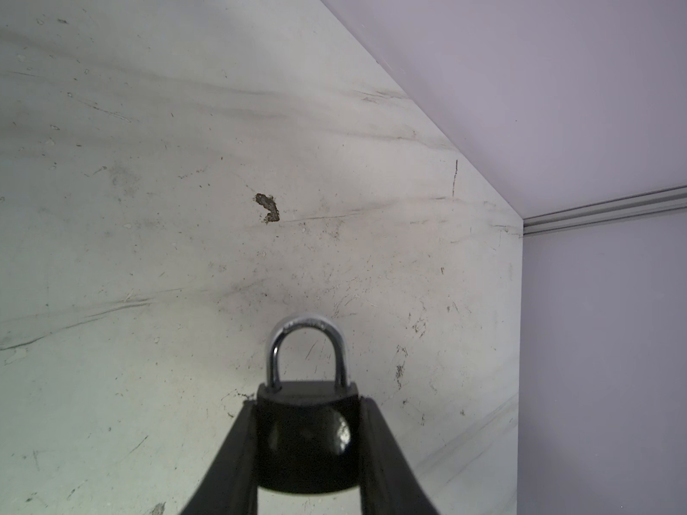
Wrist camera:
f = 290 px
please estimate depth for the surface at 340,315
Answer in centimetres.
32.8 cm
Say the depth of the surface at 469,201. Answer in centimetres.
55.7 cm
Please tell me the depth of the surface at 517,239 as seen from the camera. Answer in centimetres.
67.9 cm
The surface at 500,350 — depth (centimetres)?
56.4 cm
Determine the distance from the surface at 340,315 to the surface at 517,239. Answer in centimetres.
52.5 cm
